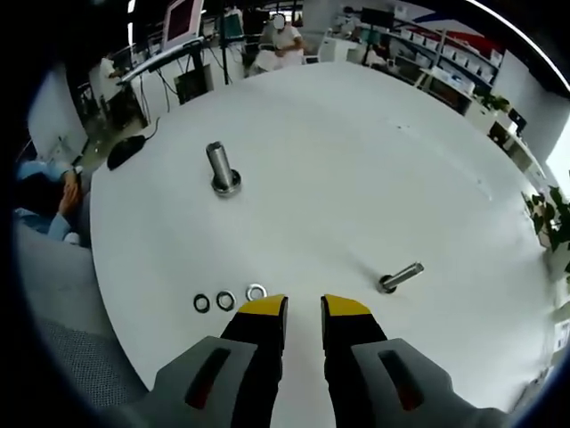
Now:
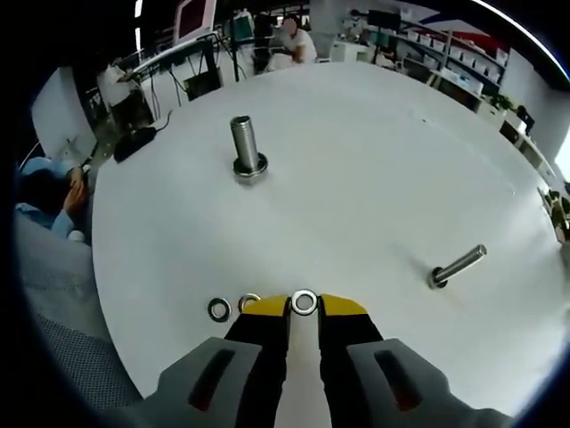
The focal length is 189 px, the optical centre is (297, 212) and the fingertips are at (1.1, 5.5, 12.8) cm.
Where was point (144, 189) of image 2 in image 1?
[137, 199]
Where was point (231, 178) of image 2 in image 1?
[210, 192]
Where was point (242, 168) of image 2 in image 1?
[219, 184]
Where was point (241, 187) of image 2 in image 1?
[219, 201]
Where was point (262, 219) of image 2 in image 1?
[235, 229]
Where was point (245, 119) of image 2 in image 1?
[218, 146]
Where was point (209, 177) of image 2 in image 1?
[192, 191]
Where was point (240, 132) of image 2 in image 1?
[214, 157]
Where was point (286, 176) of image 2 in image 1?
[259, 189]
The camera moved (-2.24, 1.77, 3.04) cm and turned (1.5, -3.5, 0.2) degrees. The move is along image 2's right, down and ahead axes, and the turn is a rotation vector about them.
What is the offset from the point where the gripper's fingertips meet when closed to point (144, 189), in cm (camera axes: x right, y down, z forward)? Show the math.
Same point in image 1: (137, 199)
Lens distortion: too large to triangulate
Depth by eye ~ 19.2 cm
Right of the camera ~ -20.7 cm
Down from the camera ~ -3.1 cm
Offset = (right, down, depth) - fingertips = (-20.7, -3.1, 19.2) - (1.1, 5.5, 12.8) = (-21.8, -8.6, 6.4) cm
Between the fingers? no
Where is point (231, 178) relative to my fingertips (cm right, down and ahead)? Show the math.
Same point in image 1: (210, 192)
Lens distortion: small
Without the rotation = (210, 192) rotated by (-1.5, 3.5, -0.2) degrees = (224, 198)
Shift in y = 198 - 178 = 20 px
Pixels from centre = 198 - 212 = -14 px
Depth = (focal length * move down - pixels from centre * move ahead) / shift = (189 * 1.77 - (-14) * 3.04) / 20 = (334.53 - (-42.56)) / 20 = 377.09 / 20 = 18.9 cm
Right of the camera ~ -7.0 cm
Down from the camera ~ -3.6 cm
Offset = (right, down, depth) - fingertips = (-7.0, -3.6, 18.9) - (1.1, 5.5, 12.8) = (-8.1, -9.1, 6.1) cm
Between the fingers? no
